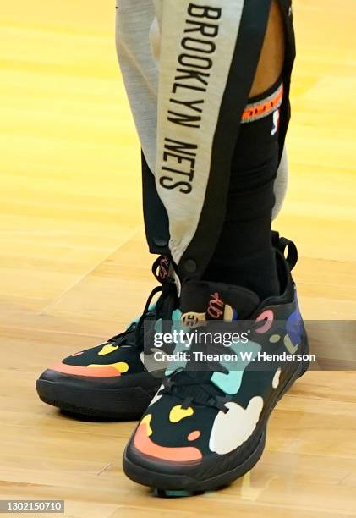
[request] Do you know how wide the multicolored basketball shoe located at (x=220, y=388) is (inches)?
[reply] Roughly 4.5 in.
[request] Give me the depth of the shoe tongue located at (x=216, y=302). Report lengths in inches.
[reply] Approximately 76.7 in.
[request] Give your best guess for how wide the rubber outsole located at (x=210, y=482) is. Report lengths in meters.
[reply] I'd say 0.108 m.
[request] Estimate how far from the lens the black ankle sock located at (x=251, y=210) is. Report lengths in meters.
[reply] Around 1.927 m.
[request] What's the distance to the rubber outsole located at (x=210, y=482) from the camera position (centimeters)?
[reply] About 185.7 cm from the camera.
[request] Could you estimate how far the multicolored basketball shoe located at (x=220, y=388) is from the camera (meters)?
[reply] It's about 1.922 m away.
